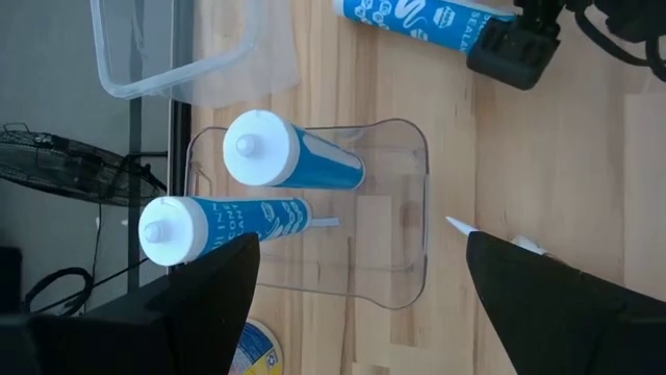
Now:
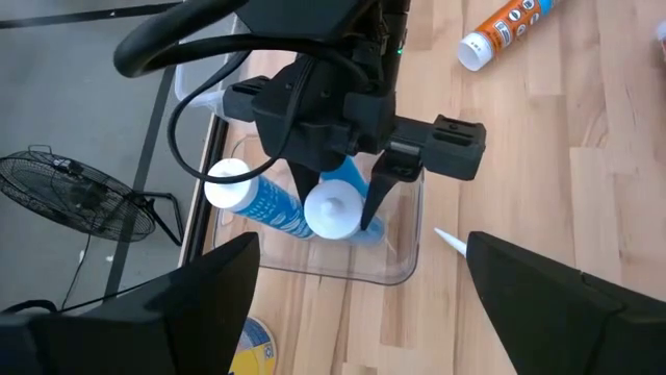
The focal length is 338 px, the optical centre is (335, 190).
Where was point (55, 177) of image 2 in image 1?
[43, 154]
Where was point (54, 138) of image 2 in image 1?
[38, 103]
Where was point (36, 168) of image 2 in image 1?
[21, 148]
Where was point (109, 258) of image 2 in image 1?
[124, 222]
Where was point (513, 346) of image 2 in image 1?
on the gripper
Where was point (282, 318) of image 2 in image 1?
[284, 319]
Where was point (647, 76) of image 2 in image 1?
out of view
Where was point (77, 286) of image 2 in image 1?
[101, 251]
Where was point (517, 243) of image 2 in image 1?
[549, 225]
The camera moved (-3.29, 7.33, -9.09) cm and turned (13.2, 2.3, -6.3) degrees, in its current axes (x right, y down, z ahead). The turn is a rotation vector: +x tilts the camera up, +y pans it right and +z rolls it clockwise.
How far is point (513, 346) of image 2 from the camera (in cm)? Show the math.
Match in image 1: it moves with the camera, so can't triangulate
Estimated depth: about 8.5 cm
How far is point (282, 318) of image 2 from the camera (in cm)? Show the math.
Match in image 1: (284, 319)
Lens distortion: small
Without the rotation = (284, 319) rotated by (-13.2, -2.3, 6.3) degrees = (242, 412)
Shift in y = 412 - 318 = 94 px
Pixels from centre = 412 - 190 = 222 px
Depth = (focal length * move down - pixels from centre * move ahead) / shift = (338 * 7.33 - 222 * (-9.09)) / 94 = (2477.54 - (-2017.98)) / 94 = 4495.52 / 94 = 47.8 cm
